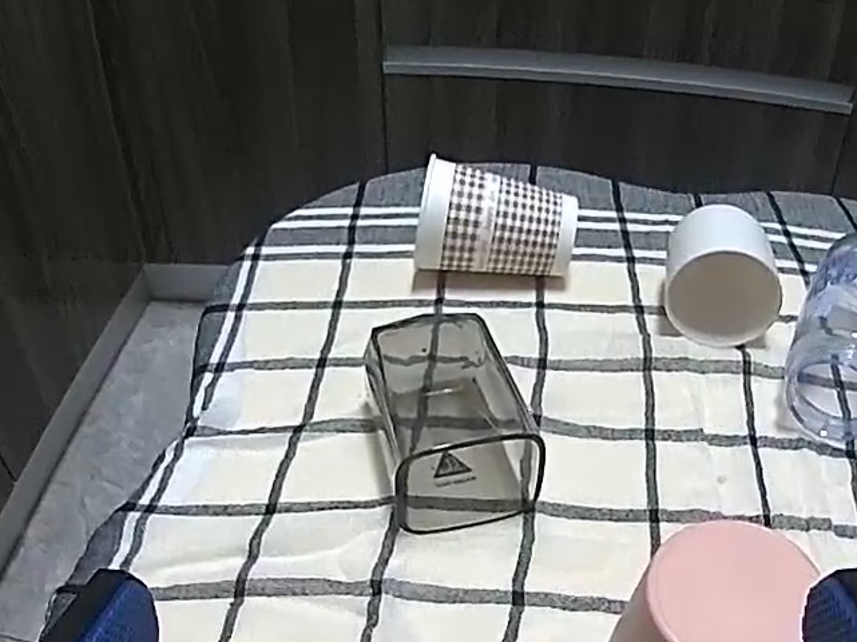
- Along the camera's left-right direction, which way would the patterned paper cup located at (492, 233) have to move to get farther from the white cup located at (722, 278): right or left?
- Left.
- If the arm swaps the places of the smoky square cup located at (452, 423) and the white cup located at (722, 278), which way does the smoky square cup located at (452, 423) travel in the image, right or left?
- Right.
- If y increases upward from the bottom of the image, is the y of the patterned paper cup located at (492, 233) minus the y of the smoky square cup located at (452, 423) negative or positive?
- Positive.
